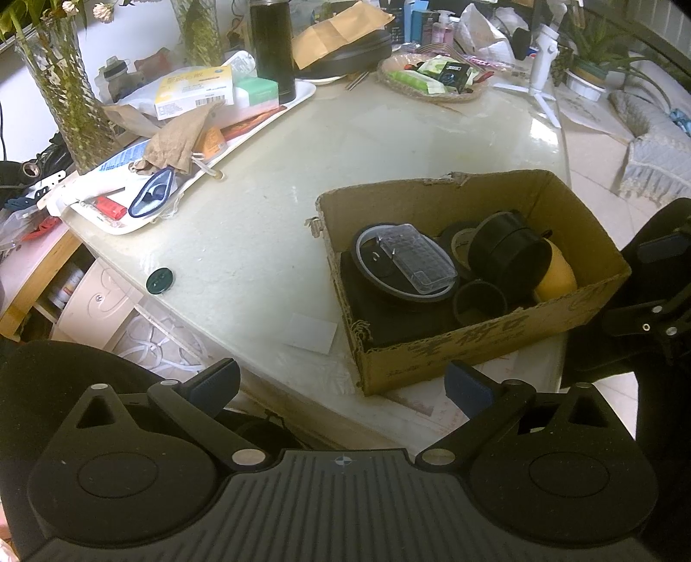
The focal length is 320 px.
Moving the open cardboard box @ (497, 342) toward the black flask: is that a move to the left or to the right in this view?
Answer: left
The camera is staying still. Which way should the yellow case @ (557, 273) move so it's centred from side to side in the photo?
Answer: left
How must the black cylinder @ (510, 253) translate in the camera frame (left/right, up/down, forward/back) to arrive where the cluttered white tray @ (259, 126) is? In millimeters, please. Use signs: + is right and up and forward.
Answer: (-229, 208, 214)
Seen in the photo, is the cluttered white tray @ (259, 126) positioned left or right of the small black cup?
Answer: left
The yellow case @ (557, 273) is the goal; which way does the cluttered white tray @ (259, 126) move relative to the camera: farther or closer?
Answer: closer
The yellow case @ (557, 273) stays put; if you carried the white card there, would you move it right or left across the image?
Answer: right
